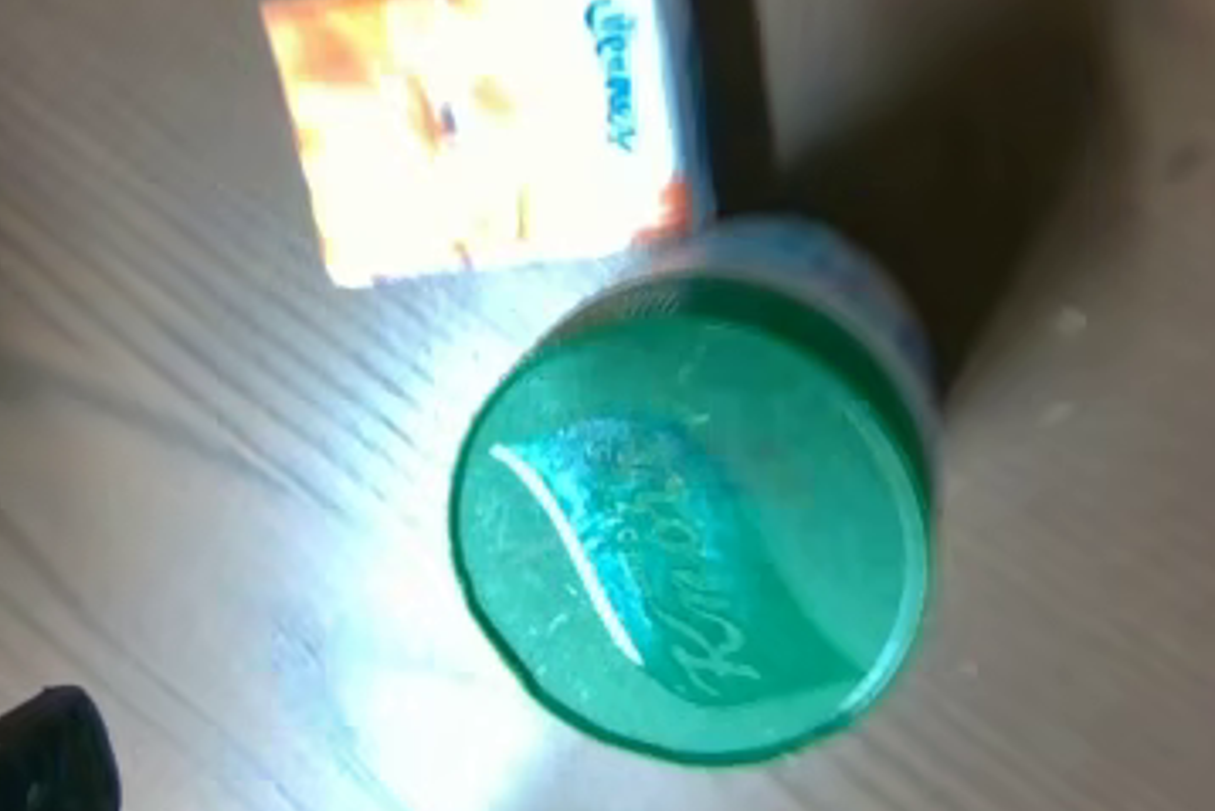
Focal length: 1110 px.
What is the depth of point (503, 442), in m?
0.149
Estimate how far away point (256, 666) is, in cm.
27.6
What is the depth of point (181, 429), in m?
0.260
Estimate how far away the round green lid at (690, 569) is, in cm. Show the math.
Physical span ≈ 6.8 cm
Edge pixels: (690, 279), (690, 761)
Apparent span = 761 − 279 = 482 px
Depth = focal length × physical span / apparent span = 1110 × 6.8 / 482 = 15.7 cm
